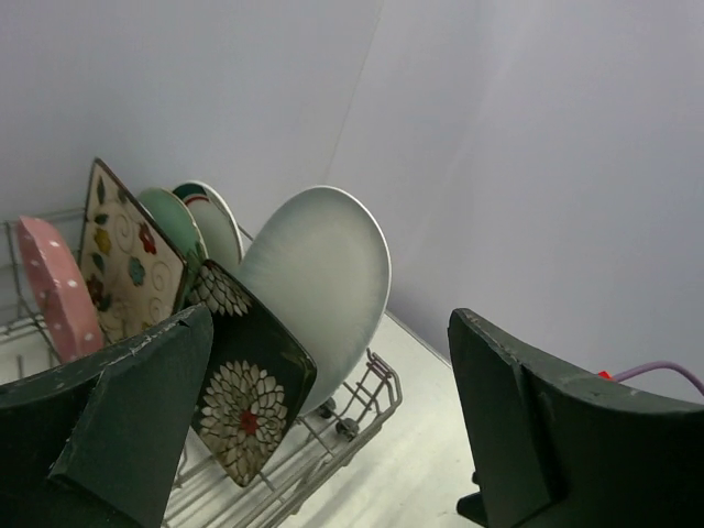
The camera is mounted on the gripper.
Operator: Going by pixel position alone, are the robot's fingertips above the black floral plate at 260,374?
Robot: yes
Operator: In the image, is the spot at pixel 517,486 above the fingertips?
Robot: no
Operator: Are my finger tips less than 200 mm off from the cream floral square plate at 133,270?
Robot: no
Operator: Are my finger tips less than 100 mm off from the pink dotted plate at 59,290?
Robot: no
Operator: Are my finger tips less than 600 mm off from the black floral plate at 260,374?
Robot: yes
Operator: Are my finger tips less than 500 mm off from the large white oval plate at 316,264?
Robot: yes
